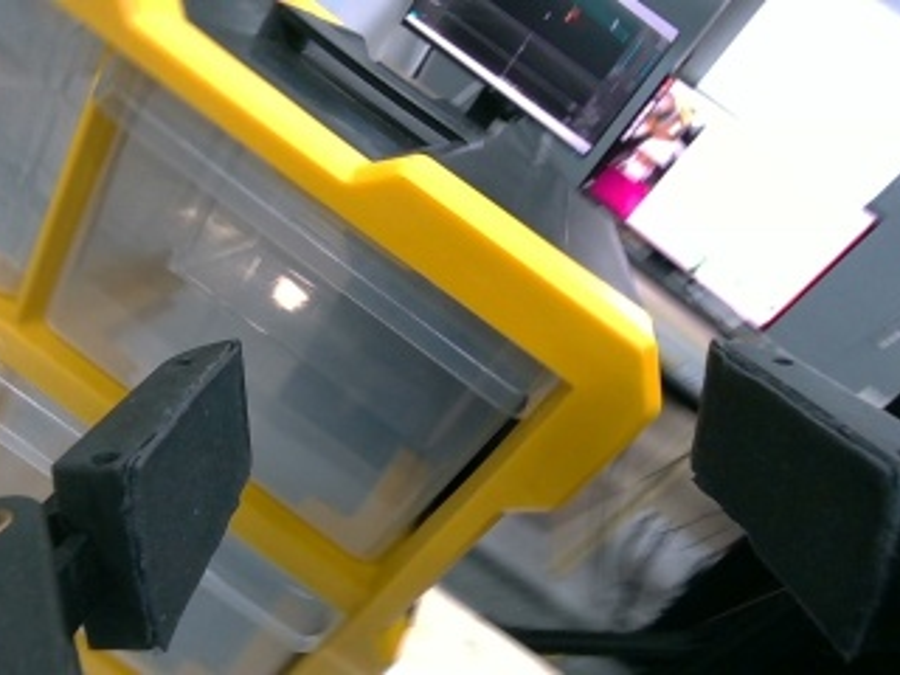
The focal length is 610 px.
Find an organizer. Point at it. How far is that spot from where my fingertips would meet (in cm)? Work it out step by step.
Where the fingertips would meet: at (468, 373), depth ~ 11.2 cm
Organizer: at (217, 260), depth ~ 14.8 cm
Ahead = object depth - fingertip depth = 14.8 - 11.2 = 3.6 cm
Right of the fingertips ~ -5.8 cm
Down from the fingertips ~ -2.5 cm
Straight-line distance = sqrt(ahead**2 + right**2 + down**2) = sqrt(3.6**2 + (-5.8)**2 + (-2.5)**2) = 7.3 cm
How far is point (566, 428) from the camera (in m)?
0.125
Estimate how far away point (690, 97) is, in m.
1.486
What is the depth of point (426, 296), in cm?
12.8
